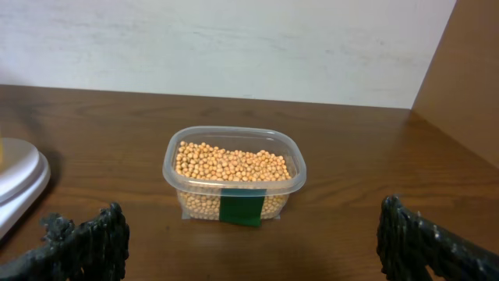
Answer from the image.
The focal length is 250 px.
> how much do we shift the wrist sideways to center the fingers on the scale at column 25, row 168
10.1 inches to the left or so.
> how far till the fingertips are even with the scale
Roughly 6.9 inches.
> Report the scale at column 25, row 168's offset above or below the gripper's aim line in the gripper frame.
You'd move 3.1 inches down.
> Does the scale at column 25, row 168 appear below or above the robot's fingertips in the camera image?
The scale at column 25, row 168 appears above the robot's fingertips in the camera image.
